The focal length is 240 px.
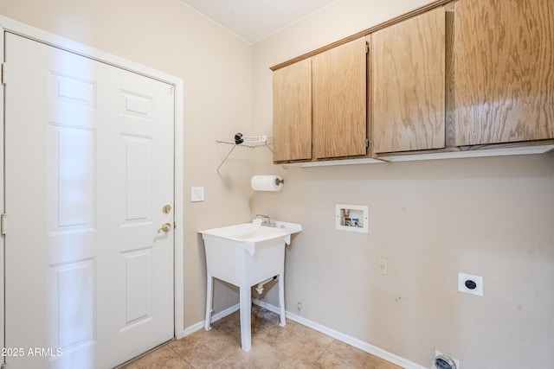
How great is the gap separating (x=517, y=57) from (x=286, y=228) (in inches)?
69.9

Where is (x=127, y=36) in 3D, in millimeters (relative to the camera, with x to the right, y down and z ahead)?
(-1014, -1005, 1660)

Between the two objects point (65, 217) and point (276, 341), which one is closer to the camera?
point (65, 217)

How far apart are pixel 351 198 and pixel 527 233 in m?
0.96

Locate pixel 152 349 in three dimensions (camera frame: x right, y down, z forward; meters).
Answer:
(-0.91, 1.21, 1.80)

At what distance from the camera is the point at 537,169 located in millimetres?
1246

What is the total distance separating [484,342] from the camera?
1383 millimetres

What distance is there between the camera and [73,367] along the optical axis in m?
1.45

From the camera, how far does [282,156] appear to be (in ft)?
6.37

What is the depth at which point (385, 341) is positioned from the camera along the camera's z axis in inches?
67.7

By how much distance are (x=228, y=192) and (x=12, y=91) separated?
4.90ft

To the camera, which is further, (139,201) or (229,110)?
(229,110)

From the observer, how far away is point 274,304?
2.37 metres

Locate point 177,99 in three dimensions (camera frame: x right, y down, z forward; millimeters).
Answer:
(-786, -667, 1921)

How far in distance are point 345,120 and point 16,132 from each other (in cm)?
183

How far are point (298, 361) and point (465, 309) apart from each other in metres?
1.11

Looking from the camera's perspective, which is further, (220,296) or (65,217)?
(220,296)

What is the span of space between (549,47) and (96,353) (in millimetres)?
2839

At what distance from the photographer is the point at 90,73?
4.91 feet

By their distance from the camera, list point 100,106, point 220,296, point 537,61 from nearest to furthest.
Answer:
point 537,61, point 100,106, point 220,296

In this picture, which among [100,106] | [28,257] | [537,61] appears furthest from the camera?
[100,106]

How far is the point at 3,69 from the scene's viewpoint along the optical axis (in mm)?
1222

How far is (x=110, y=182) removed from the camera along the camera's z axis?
158 centimetres
